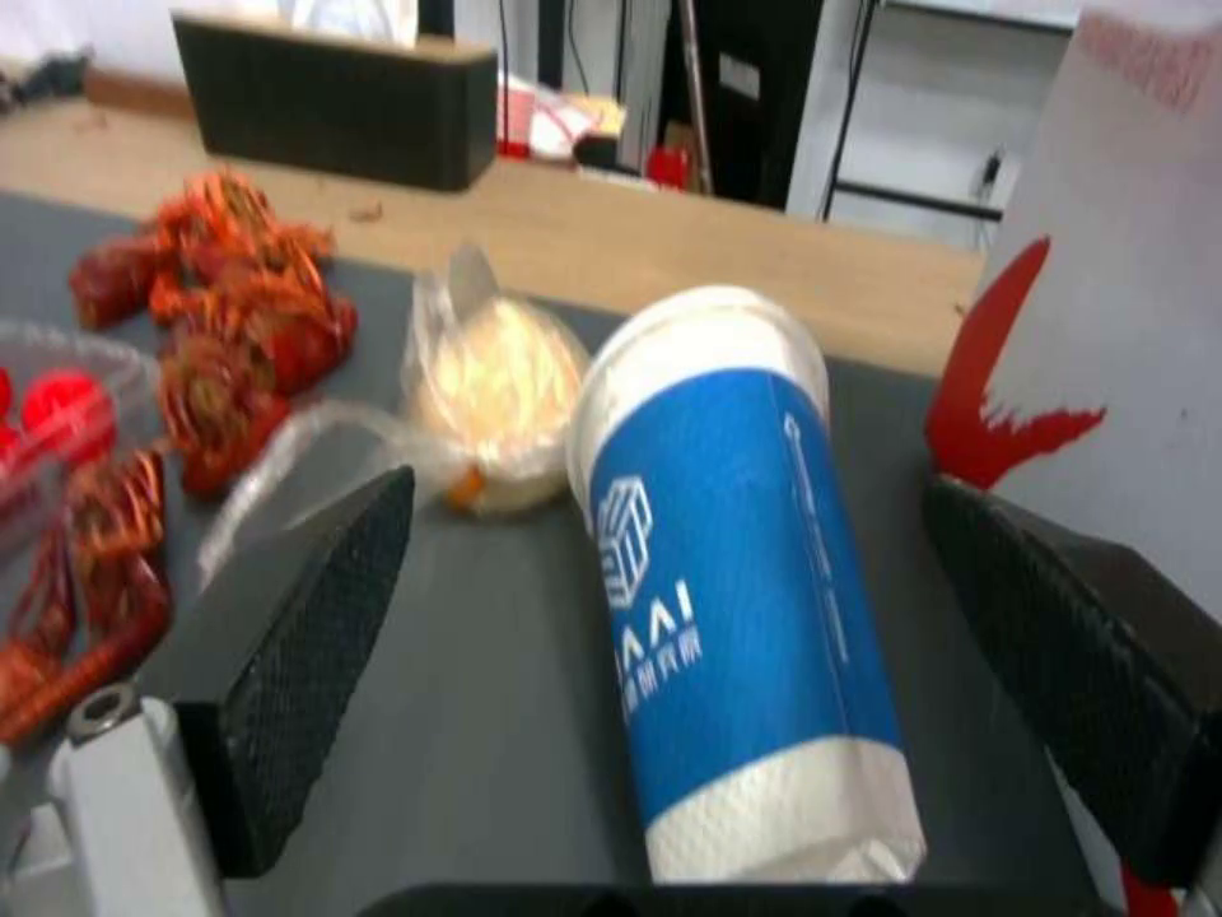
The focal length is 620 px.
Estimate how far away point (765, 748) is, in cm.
13.5
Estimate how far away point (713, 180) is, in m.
2.361
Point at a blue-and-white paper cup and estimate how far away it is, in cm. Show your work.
Location: (732, 573)
Endpoints: (610, 624), (860, 573)
Apparent size = √((860 − 610)² + (624 − 573)²) = 255 px
Actual size ≈ 6.8 cm
Depth = focal length × actual size / apparent size = 620 × 6.8 / 255 = 16.5 cm
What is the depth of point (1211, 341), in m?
0.133
